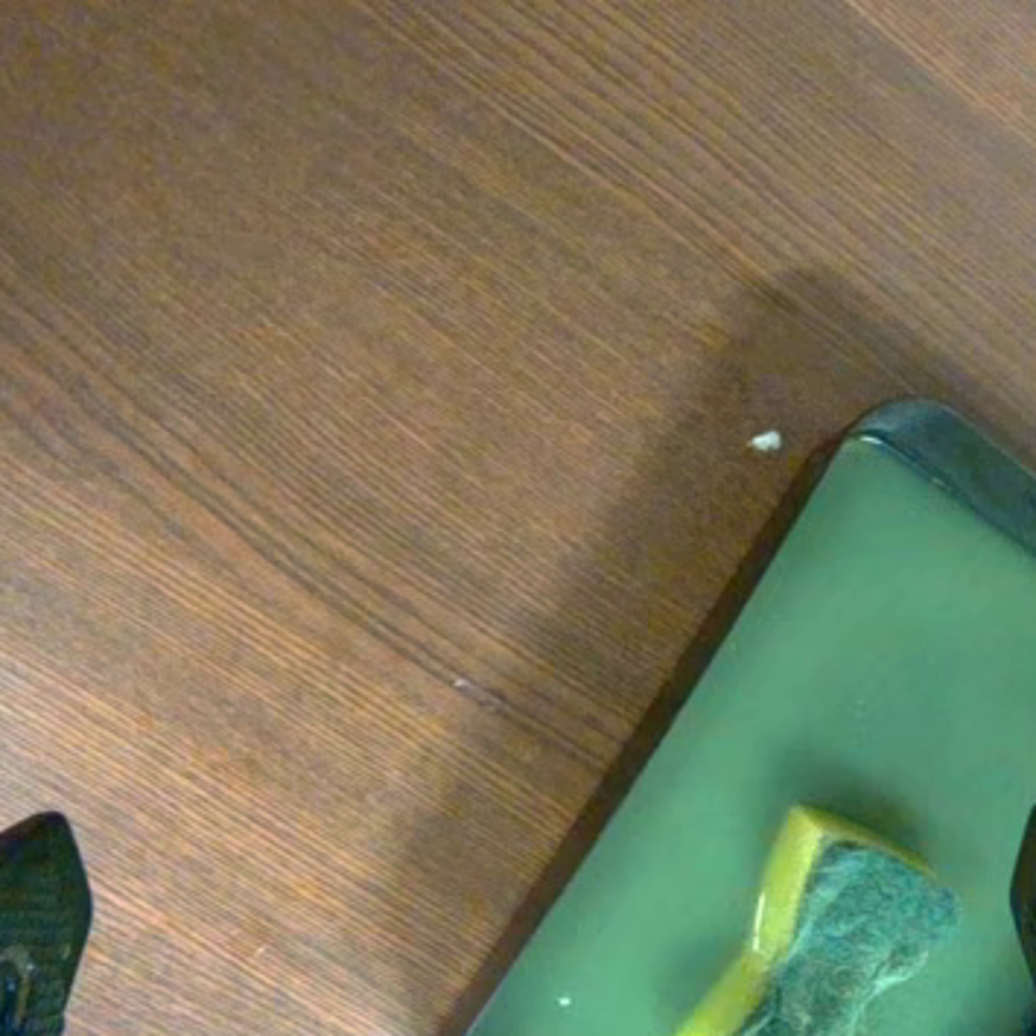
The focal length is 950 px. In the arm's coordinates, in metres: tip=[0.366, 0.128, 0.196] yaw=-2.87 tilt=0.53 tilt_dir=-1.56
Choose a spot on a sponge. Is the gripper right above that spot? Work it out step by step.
Sponge: pixel (856, 909)
Spot straight below the gripper: (454, 666)
Offset right in the image ≈ 0.122 m
Offset up in the image ≈ -0.071 m
Image right, in the arm's axes = (cos(yaw), sin(yaw)) = (cos(-2.87), sin(-2.87)) = (-0.963, -0.268)
Image up, in the arm's axes = (-sin(yaw), cos(yaw)) = (0.268, -0.963)
Move = offset right × image right + offset up × image up = 0.122 × (-0.963, -0.268) + (-0.071) × (0.268, -0.963) = (-0.137, 0.036) m
New position = tip + move = (0.366, 0.128) + (-0.137, 0.036) = (0.229, 0.164) m
Distance to move = √((-0.137)² + 0.036²) = 0.142 m
Lined up (within 0.02 m)? 0.142 ≥ 0.02, so no
